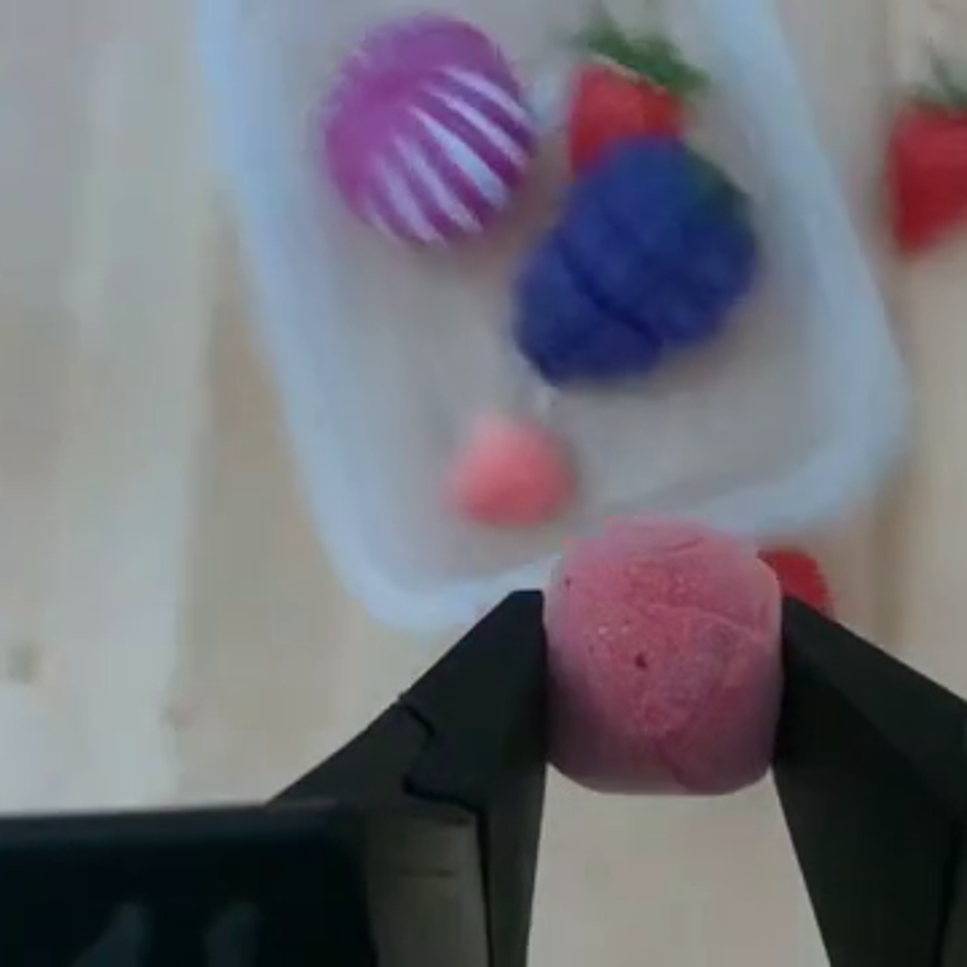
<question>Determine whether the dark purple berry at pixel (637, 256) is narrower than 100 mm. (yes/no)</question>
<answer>yes</answer>
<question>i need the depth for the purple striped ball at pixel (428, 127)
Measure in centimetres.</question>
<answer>around 19.9 cm</answer>
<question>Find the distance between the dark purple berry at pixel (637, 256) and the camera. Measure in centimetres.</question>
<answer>around 18.8 cm</answer>
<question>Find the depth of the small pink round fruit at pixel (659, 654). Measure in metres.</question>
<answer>around 0.090 m</answer>
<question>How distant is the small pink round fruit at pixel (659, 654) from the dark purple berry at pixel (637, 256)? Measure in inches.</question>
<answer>around 4.7 in</answer>
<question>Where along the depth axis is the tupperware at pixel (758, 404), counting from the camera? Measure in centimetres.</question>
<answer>around 22.4 cm</answer>
